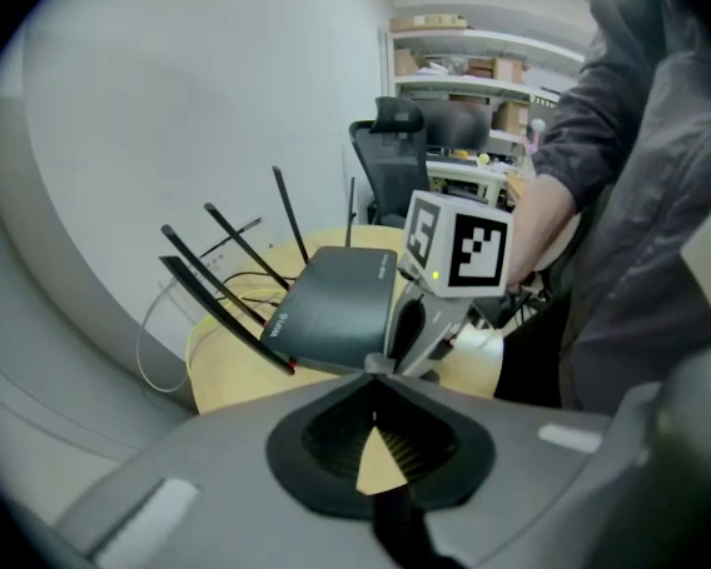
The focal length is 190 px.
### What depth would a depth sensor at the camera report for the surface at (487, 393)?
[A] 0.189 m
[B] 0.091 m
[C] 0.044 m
A

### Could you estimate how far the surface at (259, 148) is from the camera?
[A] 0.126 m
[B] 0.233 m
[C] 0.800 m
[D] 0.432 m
D

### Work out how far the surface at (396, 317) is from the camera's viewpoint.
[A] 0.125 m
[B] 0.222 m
B

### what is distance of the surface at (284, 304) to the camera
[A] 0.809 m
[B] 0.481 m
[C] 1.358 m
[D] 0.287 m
D

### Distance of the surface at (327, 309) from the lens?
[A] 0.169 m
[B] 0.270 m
B

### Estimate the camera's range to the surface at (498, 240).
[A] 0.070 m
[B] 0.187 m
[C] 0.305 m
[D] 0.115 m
D

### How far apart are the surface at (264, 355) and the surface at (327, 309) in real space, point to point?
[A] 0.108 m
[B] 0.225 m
A

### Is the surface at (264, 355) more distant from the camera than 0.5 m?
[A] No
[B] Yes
A

